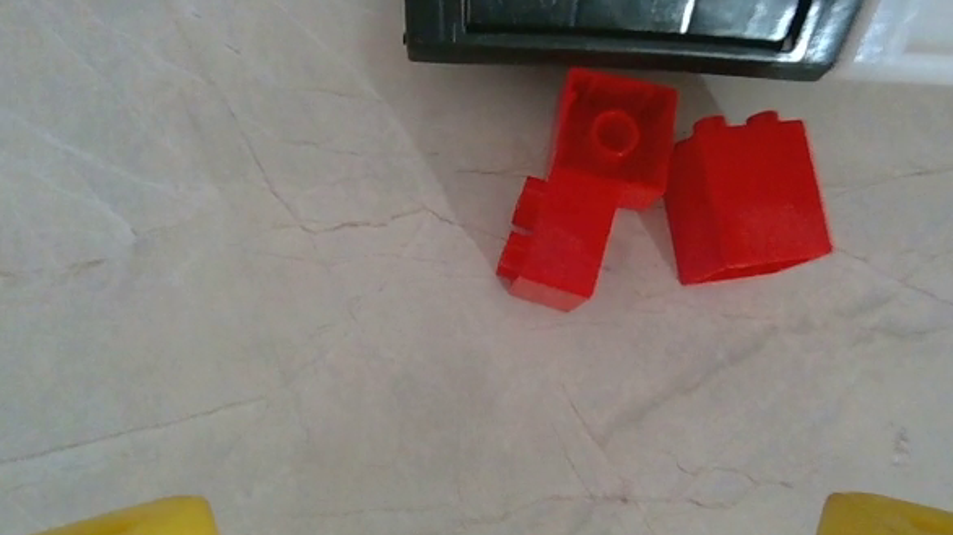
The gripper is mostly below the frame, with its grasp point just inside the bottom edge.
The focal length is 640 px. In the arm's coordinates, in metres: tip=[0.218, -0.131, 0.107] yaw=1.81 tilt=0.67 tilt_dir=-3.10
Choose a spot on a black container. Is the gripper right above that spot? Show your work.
Black container: at (636, 12)
Spot straight below the gripper: (467, 476)
Gap right in the picture ≈ 0.041 m
Gap up in the picture ≈ 0.120 m
Picture right, in the arm's axes = (cos(yaw), sin(yaw)) = (cos(1.81), sin(1.81)) = (-0.237, 0.972)
Picture up, in the arm's axes = (-sin(yaw), cos(yaw)) = (-0.972, -0.237)
Move = gap right × picture right + gap up × picture up = 0.041 × (-0.237, 0.972) + 0.120 × (-0.972, -0.237) = (-0.126, 0.011) m
Target = tip + move = (0.218, -0.131) + (-0.126, 0.011) = (0.092, -0.120) m
Distance to move = √((-0.126)² + 0.011²) = 0.126 m
Lined up (within 0.02 m)? 0.126 ≥ 0.02, so no
